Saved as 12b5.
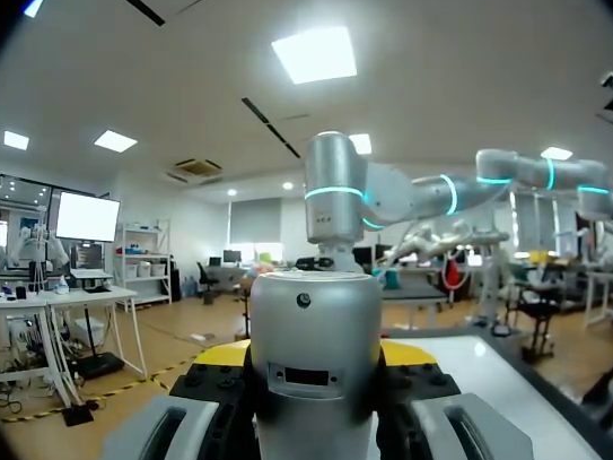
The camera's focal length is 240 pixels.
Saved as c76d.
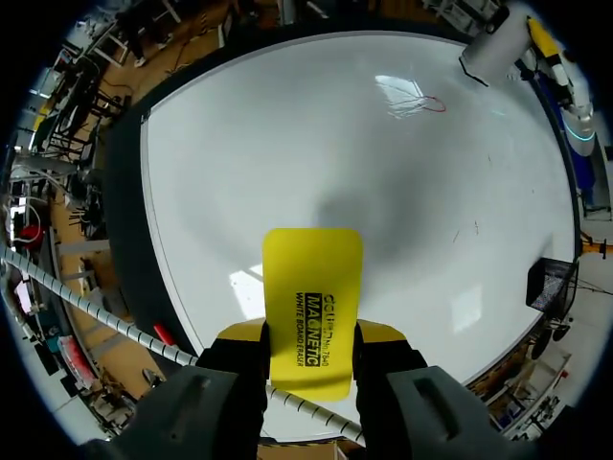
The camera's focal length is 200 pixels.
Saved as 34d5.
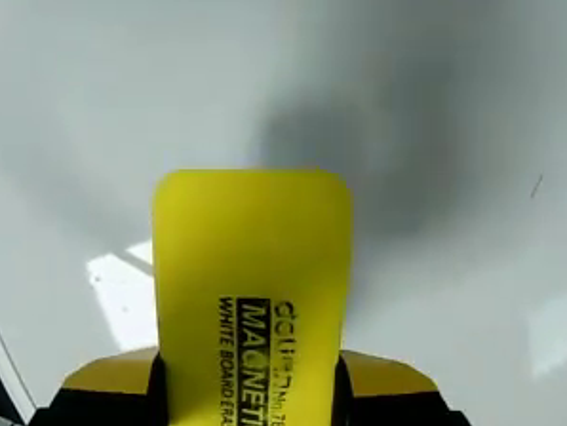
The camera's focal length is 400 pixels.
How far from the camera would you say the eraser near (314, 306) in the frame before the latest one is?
Close to 0.09 m.
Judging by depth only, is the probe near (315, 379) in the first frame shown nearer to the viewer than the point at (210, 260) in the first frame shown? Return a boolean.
True
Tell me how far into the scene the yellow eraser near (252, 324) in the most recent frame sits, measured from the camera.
The depth is 0.09 m.
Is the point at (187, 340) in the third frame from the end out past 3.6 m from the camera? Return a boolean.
False
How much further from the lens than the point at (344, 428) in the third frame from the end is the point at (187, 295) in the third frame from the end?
I'd say 4.73 m.
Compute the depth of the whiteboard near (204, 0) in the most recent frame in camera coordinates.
Roughly 0.18 m from the viewpoint.
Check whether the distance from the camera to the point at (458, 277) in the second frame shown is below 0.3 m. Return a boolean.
True
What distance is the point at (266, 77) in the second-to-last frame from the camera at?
About 0.19 m.
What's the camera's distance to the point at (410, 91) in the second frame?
Roughly 0.18 m.
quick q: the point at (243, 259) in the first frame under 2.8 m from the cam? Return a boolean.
False
